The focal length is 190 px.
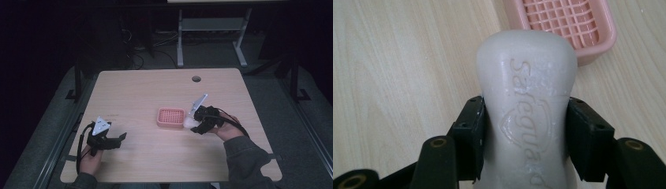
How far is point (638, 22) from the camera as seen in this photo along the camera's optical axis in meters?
0.206

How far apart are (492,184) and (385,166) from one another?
13.9 cm

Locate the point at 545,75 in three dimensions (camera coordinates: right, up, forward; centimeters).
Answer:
(1.7, 0.7, 6.9)

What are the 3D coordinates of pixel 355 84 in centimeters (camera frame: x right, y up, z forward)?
(-13.2, 1.0, 17.6)

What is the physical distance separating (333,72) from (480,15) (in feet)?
0.482

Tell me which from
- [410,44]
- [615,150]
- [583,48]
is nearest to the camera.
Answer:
[615,150]

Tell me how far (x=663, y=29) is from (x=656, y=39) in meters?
0.016

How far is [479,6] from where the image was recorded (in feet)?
0.641

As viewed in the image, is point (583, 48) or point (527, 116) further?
point (583, 48)

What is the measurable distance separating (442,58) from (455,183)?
15.4 centimetres

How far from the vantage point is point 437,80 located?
18.1 cm

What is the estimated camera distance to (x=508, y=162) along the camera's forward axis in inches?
2.72

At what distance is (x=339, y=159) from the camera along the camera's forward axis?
16.6 cm

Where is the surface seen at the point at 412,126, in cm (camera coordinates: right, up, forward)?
(-7.9, -2.9, 17.4)

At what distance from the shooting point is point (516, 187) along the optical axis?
6.8 cm

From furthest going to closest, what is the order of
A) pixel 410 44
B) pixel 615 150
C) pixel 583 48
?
pixel 410 44 → pixel 583 48 → pixel 615 150

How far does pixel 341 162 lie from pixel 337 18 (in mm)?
133

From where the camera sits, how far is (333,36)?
181mm

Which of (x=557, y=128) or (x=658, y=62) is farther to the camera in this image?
(x=658, y=62)

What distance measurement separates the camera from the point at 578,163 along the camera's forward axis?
71 mm

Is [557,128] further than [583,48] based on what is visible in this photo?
No

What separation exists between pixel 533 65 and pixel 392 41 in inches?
6.61

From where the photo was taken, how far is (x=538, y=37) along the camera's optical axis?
0.074 m
